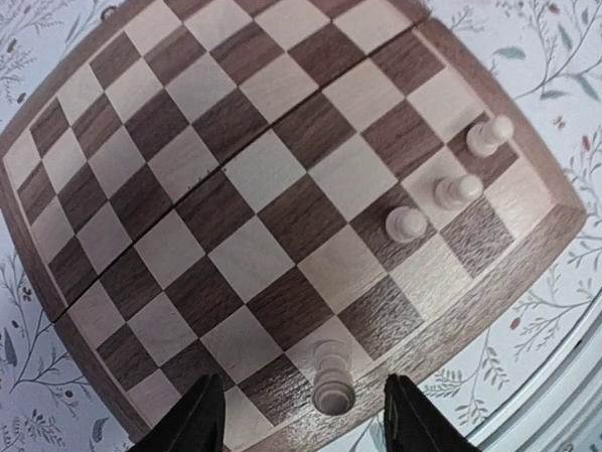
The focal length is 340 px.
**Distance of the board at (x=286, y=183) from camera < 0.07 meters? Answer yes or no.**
no

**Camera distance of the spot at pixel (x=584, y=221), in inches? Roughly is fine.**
approximately 6 inches

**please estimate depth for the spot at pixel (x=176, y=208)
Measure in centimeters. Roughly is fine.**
approximately 16 centimeters

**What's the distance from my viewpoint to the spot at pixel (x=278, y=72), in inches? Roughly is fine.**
approximately 6 inches

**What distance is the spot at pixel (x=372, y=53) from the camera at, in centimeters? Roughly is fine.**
approximately 16 centimeters

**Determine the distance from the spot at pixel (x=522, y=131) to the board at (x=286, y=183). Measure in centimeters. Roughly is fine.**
approximately 13 centimeters

